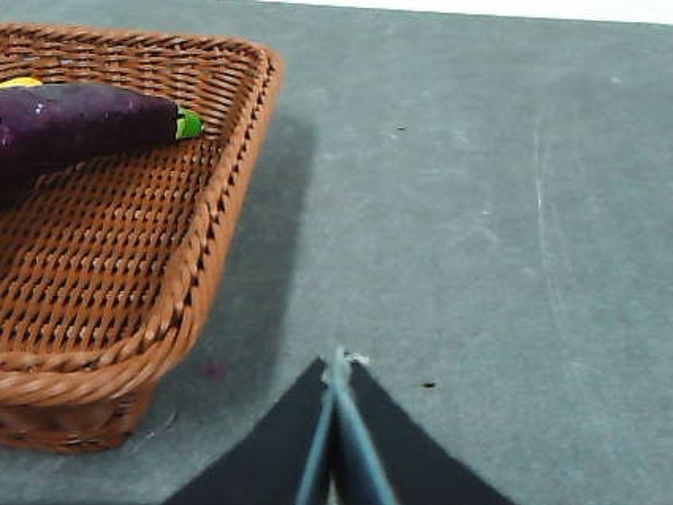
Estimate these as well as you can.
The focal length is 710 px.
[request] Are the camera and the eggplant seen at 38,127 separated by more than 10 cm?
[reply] yes
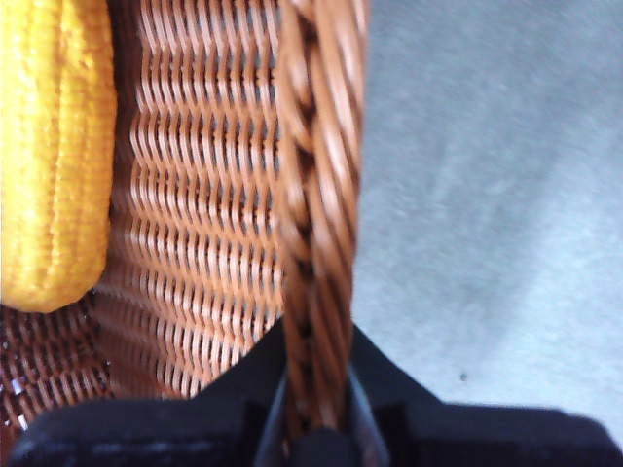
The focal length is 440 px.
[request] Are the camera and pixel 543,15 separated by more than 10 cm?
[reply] yes
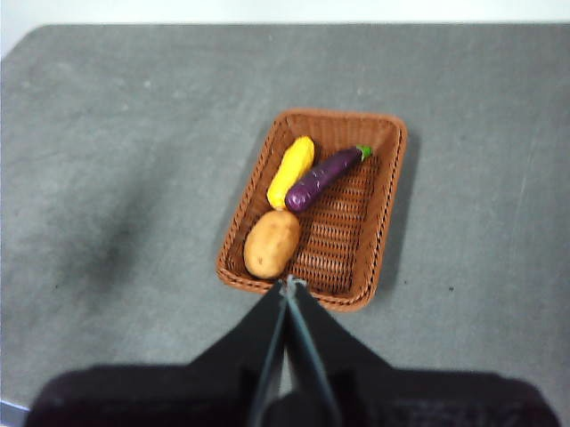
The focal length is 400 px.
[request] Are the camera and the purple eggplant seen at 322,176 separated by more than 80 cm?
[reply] no
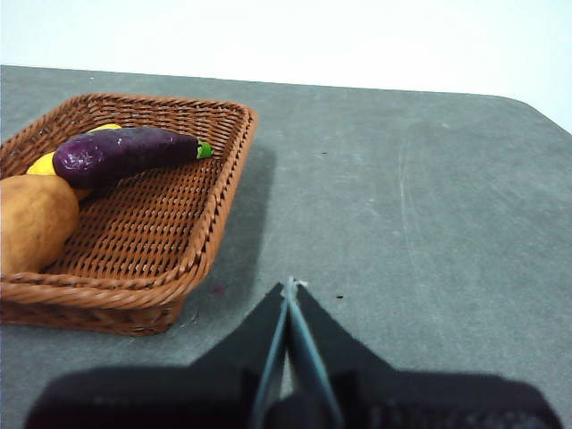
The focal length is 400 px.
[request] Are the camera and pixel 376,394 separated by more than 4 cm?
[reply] yes
